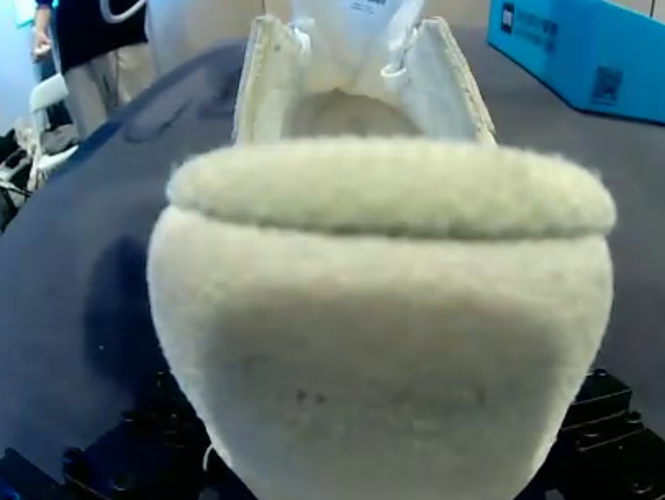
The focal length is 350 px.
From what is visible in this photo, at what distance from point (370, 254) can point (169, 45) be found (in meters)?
2.264

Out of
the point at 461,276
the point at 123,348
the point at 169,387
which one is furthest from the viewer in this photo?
the point at 123,348

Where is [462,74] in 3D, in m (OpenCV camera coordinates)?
(0.036, -0.050, 0.085)

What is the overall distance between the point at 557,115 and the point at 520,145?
108mm

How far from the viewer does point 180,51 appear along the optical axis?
1.699 metres

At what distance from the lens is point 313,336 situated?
1.65 inches

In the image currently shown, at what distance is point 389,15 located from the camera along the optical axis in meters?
0.114

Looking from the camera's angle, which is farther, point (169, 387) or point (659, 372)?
point (659, 372)

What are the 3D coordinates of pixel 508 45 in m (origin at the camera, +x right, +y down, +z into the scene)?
(0.288, -0.348, 0.452)

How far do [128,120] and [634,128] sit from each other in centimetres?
66.1

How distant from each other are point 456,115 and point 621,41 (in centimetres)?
36.0

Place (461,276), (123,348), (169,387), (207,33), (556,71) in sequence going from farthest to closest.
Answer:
(207,33) → (556,71) → (123,348) → (169,387) → (461,276)

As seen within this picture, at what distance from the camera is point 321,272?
1.61 inches

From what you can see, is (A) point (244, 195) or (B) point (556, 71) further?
(B) point (556, 71)

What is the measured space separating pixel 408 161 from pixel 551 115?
36.0 centimetres

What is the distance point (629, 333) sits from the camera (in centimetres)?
12.0

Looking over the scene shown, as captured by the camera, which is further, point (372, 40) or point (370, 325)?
point (372, 40)

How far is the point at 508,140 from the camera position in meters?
0.258

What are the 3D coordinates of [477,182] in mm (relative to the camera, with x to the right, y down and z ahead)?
(18, -8, 39)

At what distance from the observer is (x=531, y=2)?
0.340 meters

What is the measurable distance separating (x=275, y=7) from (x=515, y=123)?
5.848 feet

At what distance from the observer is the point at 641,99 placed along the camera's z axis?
266 mm

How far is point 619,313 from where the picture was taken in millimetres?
129
